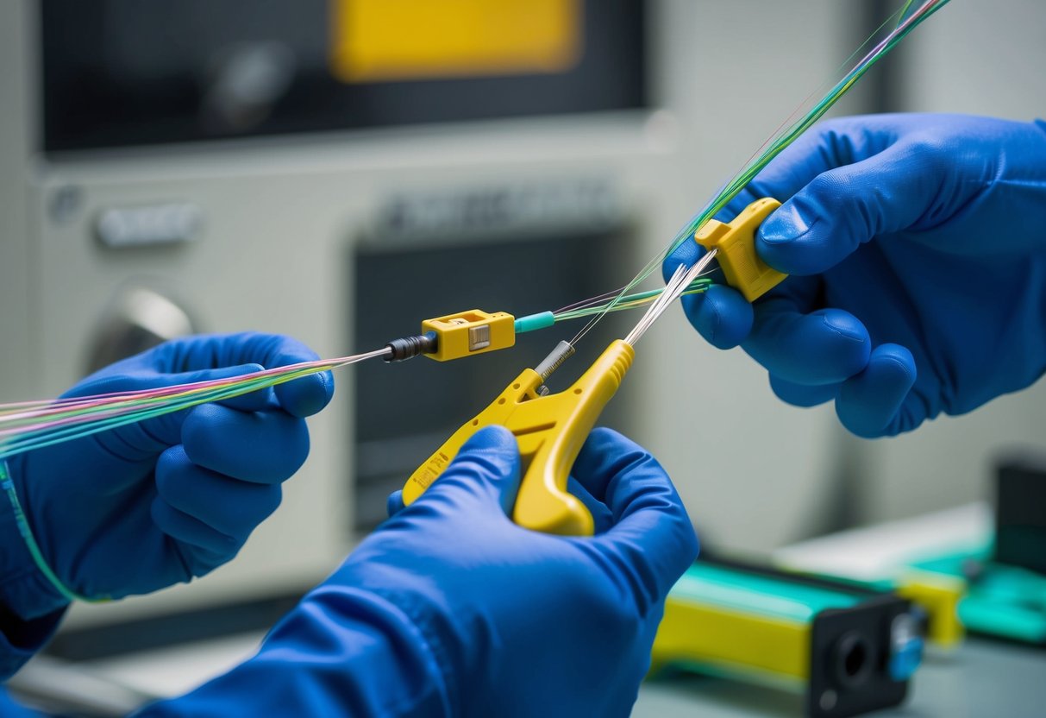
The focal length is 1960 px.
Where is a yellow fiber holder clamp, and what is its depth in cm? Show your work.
Position in the image: (541, 442)
Edge pixels: (405, 502), (633, 354)
Size in pixels = sqrt((633 - 405)^2 + (502 - 354)^2) = 272 px
Physical size: about 13.0 cm
Distance from the camera = focal length * physical size / size in pixels = 1960 * 13.0 / 272 = 93.7 cm
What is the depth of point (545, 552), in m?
0.87
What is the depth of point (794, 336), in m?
1.03
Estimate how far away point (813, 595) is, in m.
1.22
